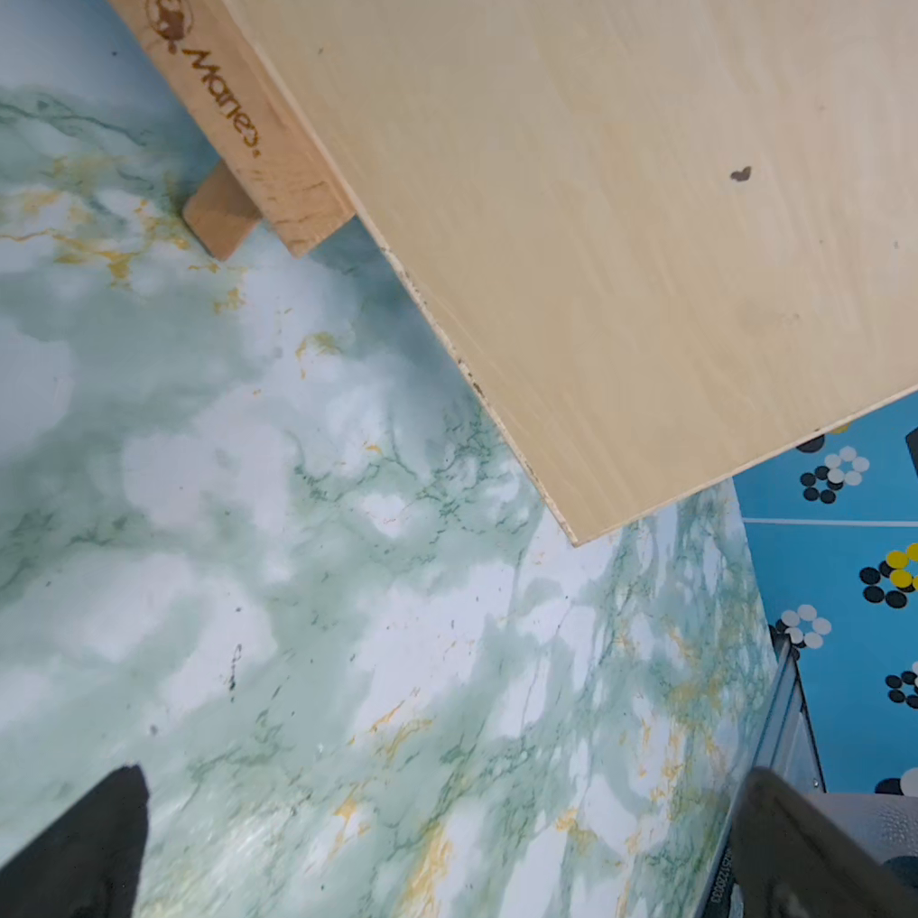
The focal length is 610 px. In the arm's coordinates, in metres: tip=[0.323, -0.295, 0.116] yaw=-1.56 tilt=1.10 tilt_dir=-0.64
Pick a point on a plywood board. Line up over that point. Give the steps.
Plywood board: pixel (727, 184)
Going straight down, the gripper lands at: (138, 752)
Offset right in the picture ≈ 0.079 m
Offset up in the picture ≈ 0.139 m
Picture right, in the arm's axes = (cos(yaw), sin(yaw)) = (cos(-1.56), sin(-1.56)) = (0.011, -1.000)
Picture up, in the arm's axes = (-sin(yaw), cos(yaw)) = (1.000, 0.011)
Move = offset right * picture right + offset up * picture up = 0.079 * (0.011, -1.000) + 0.139 * (1.000, 0.011) = (0.140, -0.077) m
Goal = tip + move = (0.323, -0.295) + (0.140, -0.077) = (0.463, -0.372) m
Length of the move = sqrt(0.140^2 + (-0.077)^2) = 0.160 m
Lined up before the move (within 0.02 m)? 0.160 >= 0.02, so no
